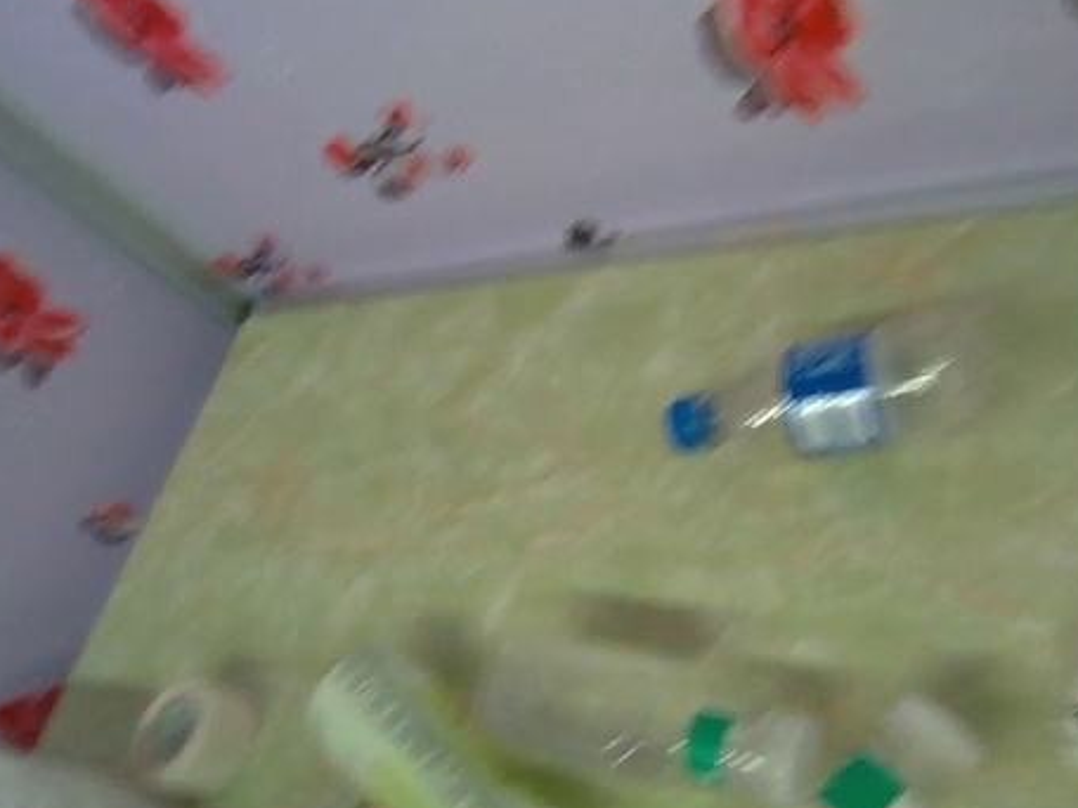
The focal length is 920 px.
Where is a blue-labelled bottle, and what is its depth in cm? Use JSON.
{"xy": [880, 383], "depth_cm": 42.4}
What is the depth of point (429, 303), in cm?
70.6
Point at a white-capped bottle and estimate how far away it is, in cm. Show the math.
Pixel: (606, 714)
Opposite edges: (638, 781), (657, 657)
Size in pixels = √((657 - 638)² + (781 - 657)²) = 125 px
True size ≈ 6.1 cm
Depth = focal length · true size / size in pixels = 920 · 6.1 / 125 = 44.9 cm
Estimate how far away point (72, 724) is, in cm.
67.1
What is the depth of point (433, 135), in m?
0.616
